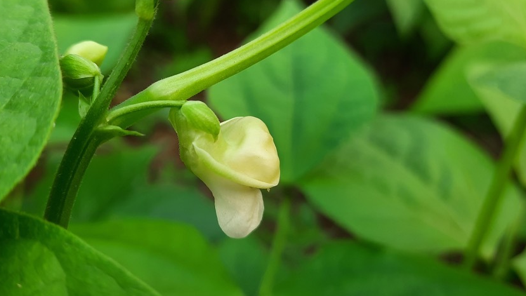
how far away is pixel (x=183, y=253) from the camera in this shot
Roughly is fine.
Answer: 191 mm
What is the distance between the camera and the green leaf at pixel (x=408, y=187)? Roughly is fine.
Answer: 217 mm
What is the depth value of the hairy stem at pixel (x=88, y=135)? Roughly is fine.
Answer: 98 mm
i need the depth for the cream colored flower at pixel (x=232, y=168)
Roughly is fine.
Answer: 101 mm
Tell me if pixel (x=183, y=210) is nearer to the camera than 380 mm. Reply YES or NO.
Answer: YES
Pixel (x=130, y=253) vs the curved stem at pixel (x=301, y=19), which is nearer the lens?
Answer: the curved stem at pixel (x=301, y=19)
